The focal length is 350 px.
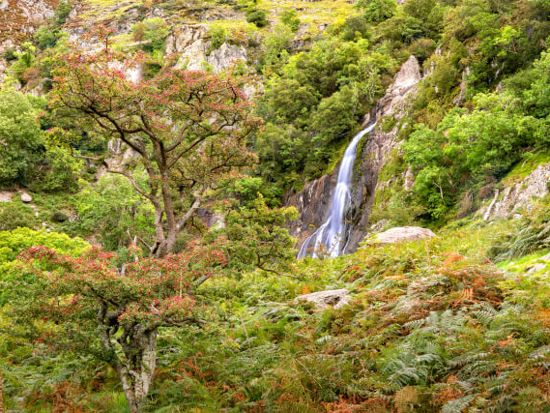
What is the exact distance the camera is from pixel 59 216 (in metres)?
43.0

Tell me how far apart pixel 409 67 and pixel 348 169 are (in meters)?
14.1

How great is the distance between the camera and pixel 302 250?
1023 inches

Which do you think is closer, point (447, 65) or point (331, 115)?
point (447, 65)

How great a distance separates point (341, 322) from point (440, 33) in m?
39.1

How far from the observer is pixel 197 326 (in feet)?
18.4

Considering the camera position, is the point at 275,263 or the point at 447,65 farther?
the point at 447,65

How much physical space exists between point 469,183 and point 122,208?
3305 cm

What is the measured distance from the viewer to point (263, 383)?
4680 mm

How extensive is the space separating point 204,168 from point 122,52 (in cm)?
278

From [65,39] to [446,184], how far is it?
7992cm

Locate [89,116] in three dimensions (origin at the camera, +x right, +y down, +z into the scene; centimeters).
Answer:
(-361, -175, 700)

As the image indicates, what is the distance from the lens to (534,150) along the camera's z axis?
48.7ft

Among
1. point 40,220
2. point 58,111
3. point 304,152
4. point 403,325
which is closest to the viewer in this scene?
point 403,325

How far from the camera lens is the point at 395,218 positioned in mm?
17797

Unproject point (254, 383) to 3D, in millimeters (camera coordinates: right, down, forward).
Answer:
(-265, 2335, 4687)

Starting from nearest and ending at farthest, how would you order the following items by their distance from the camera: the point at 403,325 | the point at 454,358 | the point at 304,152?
the point at 454,358 → the point at 403,325 → the point at 304,152

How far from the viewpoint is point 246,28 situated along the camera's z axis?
211 feet

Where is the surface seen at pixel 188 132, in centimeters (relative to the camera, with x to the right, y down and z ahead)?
(-188, -163, 782)

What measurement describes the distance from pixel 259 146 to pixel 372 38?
20.7 metres

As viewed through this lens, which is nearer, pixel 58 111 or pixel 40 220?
pixel 58 111

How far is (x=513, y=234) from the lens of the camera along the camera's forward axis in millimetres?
8105

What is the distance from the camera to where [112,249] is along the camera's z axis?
1464 inches
